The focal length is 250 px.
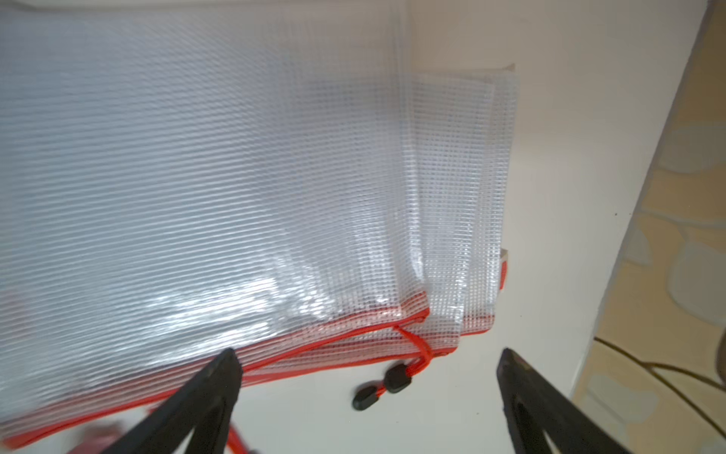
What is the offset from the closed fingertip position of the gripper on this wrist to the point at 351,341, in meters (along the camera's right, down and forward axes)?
(-0.009, 0.025, 0.082)

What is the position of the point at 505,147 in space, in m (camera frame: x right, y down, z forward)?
(0.099, -0.050, 0.177)

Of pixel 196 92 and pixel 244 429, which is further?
pixel 244 429

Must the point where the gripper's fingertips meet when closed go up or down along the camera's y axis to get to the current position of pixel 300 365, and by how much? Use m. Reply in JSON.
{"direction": "down", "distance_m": 0.038}

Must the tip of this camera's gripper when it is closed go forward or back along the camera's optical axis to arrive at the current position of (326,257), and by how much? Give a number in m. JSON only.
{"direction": "forward", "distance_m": 0.059}

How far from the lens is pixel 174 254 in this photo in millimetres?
131

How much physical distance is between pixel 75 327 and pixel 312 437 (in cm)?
16.4

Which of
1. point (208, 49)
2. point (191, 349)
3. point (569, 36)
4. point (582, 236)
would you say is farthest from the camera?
point (582, 236)

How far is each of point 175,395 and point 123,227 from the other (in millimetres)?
91

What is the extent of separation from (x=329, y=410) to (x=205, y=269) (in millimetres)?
138

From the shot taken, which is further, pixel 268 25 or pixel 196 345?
pixel 196 345

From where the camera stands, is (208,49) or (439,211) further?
(439,211)

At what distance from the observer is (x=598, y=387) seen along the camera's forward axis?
27.4 centimetres

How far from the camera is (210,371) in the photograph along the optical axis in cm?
8.1

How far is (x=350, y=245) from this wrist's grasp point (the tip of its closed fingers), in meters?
0.073

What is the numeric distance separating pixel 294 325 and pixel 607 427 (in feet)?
1.153

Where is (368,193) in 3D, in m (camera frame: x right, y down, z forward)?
(0.003, -0.018, 0.152)

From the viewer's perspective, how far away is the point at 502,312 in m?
0.220

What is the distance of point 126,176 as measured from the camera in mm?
118

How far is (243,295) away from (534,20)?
0.238 m

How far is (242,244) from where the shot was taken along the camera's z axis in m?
0.139

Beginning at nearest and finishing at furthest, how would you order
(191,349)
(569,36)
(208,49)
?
(208,49) → (191,349) → (569,36)

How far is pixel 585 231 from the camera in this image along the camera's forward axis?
0.733 feet

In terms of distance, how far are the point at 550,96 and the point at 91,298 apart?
296 mm

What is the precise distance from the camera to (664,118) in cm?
21.5

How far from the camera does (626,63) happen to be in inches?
7.51

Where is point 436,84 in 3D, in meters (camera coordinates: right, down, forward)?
(0.044, -0.078, 0.152)
